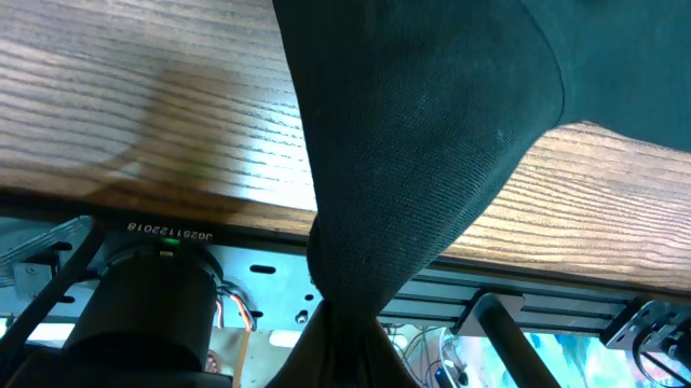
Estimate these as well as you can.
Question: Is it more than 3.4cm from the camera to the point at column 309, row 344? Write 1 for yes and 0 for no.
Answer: 1

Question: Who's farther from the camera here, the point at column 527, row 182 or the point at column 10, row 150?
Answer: The point at column 527, row 182

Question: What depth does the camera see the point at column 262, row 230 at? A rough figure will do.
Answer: 24cm

